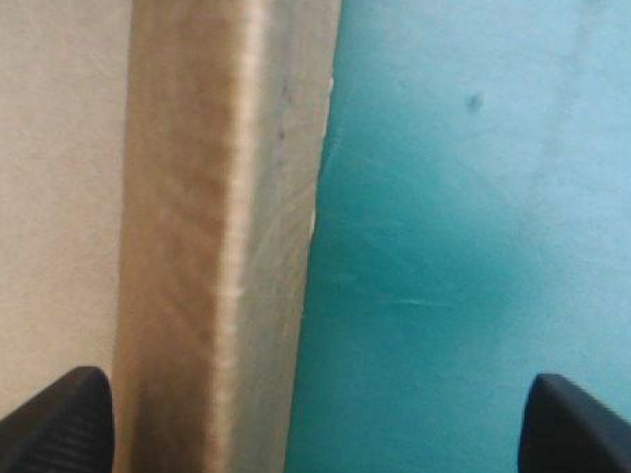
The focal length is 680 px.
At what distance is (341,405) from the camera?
19.1cm

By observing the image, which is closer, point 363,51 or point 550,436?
point 550,436

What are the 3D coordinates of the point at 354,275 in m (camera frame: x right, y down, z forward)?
(0.011, 0.011, 0.184)

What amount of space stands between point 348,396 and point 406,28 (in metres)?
0.099

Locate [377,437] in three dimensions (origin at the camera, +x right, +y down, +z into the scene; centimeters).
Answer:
(1.7, 5.6, 19.1)

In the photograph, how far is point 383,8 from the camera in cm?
16.9

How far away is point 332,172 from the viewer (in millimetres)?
179

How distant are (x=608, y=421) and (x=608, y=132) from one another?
9.2 cm

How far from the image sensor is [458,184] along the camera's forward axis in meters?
0.176

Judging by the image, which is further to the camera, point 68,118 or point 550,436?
point 68,118

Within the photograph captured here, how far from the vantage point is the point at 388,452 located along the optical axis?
0.630 ft

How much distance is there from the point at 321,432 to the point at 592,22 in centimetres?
12.7

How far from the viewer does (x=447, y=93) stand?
172 mm

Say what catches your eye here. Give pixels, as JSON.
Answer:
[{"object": "wall", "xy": [199, 216]}]

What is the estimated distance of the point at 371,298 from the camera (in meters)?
0.184

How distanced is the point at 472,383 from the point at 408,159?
63 millimetres

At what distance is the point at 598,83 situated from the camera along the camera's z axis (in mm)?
168
